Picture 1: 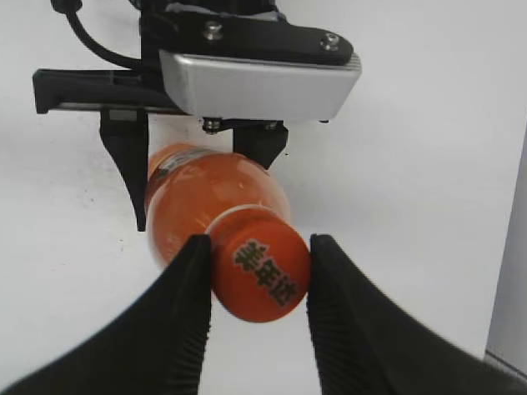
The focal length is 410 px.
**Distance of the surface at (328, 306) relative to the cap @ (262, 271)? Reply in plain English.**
The straight-line distance between the cap @ (262, 271) and the surface at (328, 306) is 0.9 inches.

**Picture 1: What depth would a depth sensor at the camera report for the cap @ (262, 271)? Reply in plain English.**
Relative to the camera, the cap @ (262, 271) sits at a depth of 4.3 inches.

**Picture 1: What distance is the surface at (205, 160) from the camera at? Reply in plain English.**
The distance from the camera to the surface at (205, 160) is 6.5 inches.

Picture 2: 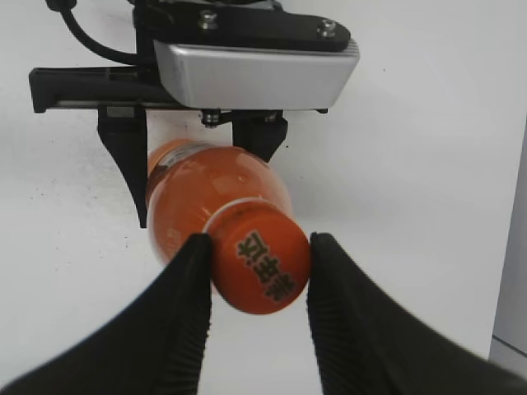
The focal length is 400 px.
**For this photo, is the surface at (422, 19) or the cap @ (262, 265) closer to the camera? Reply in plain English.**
Between the surface at (422, 19) and the cap @ (262, 265), the one closer to the camera is the cap @ (262, 265).

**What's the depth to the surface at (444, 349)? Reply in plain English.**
The photo places the surface at (444, 349) at a depth of 2.6 inches.

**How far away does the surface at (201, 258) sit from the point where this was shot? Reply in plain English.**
Measured from the camera, the surface at (201, 258) is 4.0 inches away.

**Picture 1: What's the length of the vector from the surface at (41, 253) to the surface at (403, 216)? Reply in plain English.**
The surface at (41, 253) and the surface at (403, 216) are 12.8 inches apart.

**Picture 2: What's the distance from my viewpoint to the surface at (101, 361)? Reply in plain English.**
The distance from the camera to the surface at (101, 361) is 2.5 inches.

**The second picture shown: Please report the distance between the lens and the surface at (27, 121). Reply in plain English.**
Looking through the camera, the surface at (27, 121) is about 12.2 inches away.

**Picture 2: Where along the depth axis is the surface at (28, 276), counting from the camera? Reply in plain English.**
In camera coordinates, the surface at (28, 276) has a depth of 12.6 inches.

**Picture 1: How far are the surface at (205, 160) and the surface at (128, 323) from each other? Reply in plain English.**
Straight-line distance, the surface at (205, 160) to the surface at (128, 323): 3.8 inches.

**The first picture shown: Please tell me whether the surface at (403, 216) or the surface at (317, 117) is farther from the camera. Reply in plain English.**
Seen from the camera, of the surface at (403, 216) and the surface at (317, 117) the further one is the surface at (403, 216).

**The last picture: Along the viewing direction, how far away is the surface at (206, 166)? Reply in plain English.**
The surface at (206, 166) lies at roughly 6.0 inches from the camera.

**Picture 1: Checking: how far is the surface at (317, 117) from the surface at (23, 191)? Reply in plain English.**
The real-world distance between the surface at (317, 117) and the surface at (23, 191) is approximately 10.3 inches.

